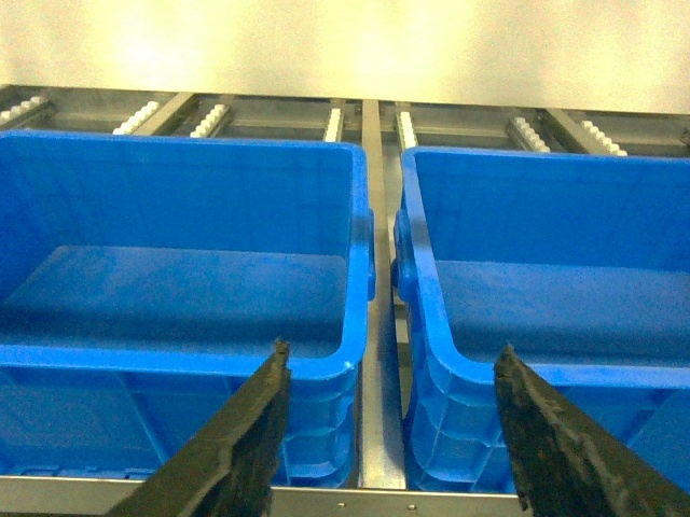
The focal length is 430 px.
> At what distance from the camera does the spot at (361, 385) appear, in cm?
around 40.8 centimetres
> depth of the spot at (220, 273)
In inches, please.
around 21.5 inches
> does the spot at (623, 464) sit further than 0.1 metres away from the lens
no
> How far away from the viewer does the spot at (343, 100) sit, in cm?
around 106.6 centimetres
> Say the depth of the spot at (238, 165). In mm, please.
around 493 millimetres
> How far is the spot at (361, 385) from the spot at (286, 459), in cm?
around 11.4 centimetres
